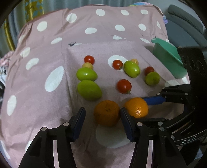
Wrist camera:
### What is the distance between the camera and the spot at pixel (x=66, y=101) (mm)? Reply in plain English.
About 122 mm from the camera.

### Where along the depth axis is the spot at pixel (x=90, y=149), counting from the camera (mm)? Reply in plain English.
85 mm, roughly.

### Tell me which of the spot at pixel (x=51, y=115) and the spot at pixel (x=165, y=66) sits nearer to the lens. Reply in plain English.
The spot at pixel (x=51, y=115) is closer to the camera.

### Figure out whether the spot at pixel (x=157, y=96) or the spot at pixel (x=92, y=66) is nearer the camera. Reply in plain English.
the spot at pixel (x=157, y=96)

### Range to the green basin located at (x=168, y=60) (mm)? Reply in plain English.
181 mm or so.

### What's the z-distance of the spot at pixel (x=120, y=58) from the camera (mm)? Reply in plain English.
239 mm or so.

### Tell me how far it is between the green basin located at (x=168, y=60) and the spot at pixel (x=51, y=115). Answer in mm. Reply in plain English.
I get 339 mm.

